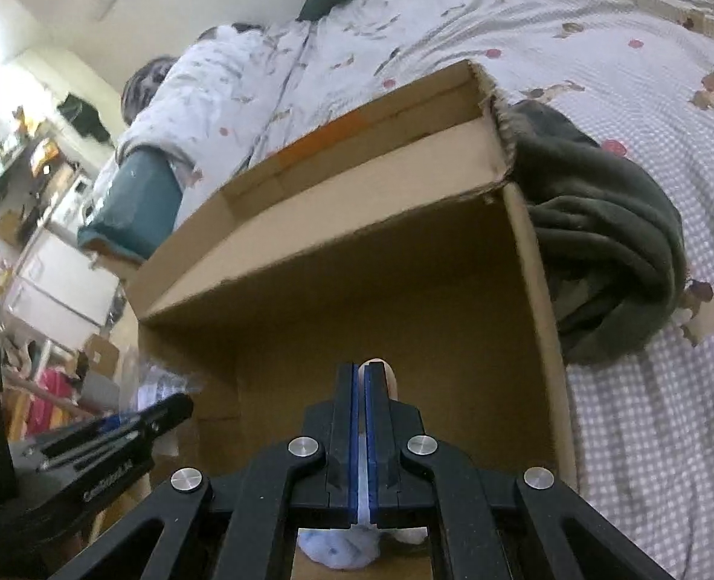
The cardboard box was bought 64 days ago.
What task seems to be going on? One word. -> Grasping
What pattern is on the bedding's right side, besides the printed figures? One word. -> Checkered
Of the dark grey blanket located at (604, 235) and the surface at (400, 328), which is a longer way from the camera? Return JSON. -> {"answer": "surface at (400, 328)"}
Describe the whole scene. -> A black two-fingered gripper reaches into an open cardboard box, with something soft and pale blue near its fingertips. The box sits beside a bed with light printed bedding and a bunched dark grey-green cloth. Another black robot part is at the lower left, and a cluttered room is blurred in the background.
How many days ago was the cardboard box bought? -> The cardboard box was bought 64 days ago.
